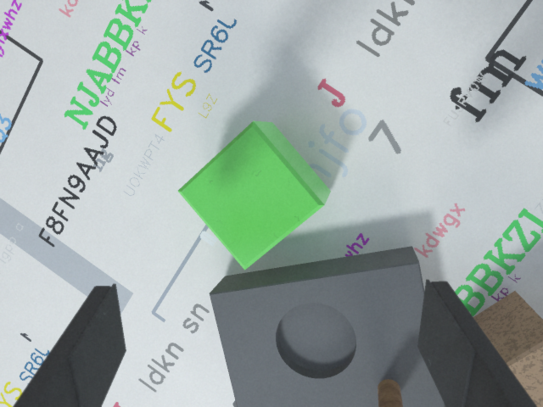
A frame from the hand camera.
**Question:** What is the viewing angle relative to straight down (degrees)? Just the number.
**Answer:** 14

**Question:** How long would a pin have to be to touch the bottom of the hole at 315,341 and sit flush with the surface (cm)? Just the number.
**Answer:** 0.5

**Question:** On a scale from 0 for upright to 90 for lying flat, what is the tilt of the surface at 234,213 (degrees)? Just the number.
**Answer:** 90

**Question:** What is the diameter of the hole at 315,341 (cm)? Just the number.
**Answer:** 2.8

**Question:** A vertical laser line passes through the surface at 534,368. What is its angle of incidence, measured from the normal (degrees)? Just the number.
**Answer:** 0

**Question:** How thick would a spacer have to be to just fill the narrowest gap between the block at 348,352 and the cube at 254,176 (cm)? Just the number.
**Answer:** 1.0

